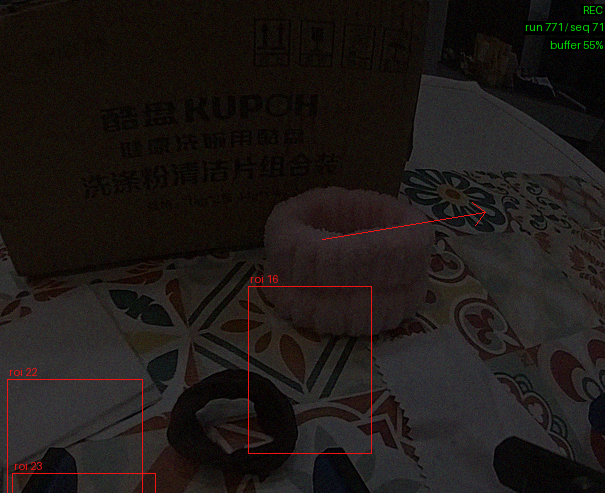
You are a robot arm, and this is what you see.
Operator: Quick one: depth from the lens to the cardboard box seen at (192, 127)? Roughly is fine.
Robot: ~8 inches
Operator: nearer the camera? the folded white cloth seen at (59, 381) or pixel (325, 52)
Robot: the folded white cloth seen at (59, 381)
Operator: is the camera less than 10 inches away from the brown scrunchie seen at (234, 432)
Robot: yes
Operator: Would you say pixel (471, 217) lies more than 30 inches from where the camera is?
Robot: no
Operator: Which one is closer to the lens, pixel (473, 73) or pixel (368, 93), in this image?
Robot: pixel (368, 93)
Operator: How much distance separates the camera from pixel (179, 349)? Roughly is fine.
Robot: ~8 inches
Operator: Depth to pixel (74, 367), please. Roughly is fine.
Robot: ~7 inches
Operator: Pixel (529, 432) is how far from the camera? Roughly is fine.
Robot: ~7 inches
